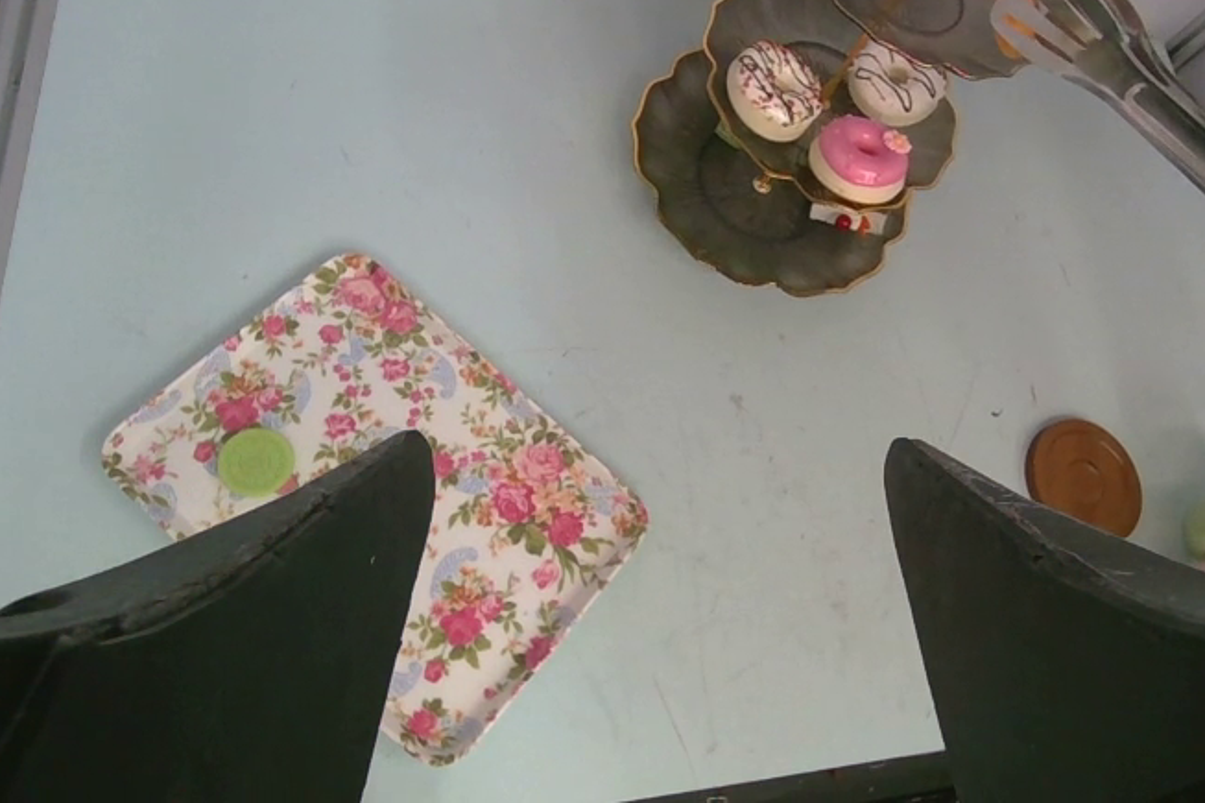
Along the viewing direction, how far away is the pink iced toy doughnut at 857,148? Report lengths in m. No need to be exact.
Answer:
0.54 meters.
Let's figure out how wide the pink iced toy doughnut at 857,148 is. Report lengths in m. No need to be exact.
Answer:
0.07 meters.
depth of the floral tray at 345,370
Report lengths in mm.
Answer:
547 millimeters.
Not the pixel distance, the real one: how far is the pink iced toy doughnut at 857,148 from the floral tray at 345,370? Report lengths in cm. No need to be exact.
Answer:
38 centimeters.
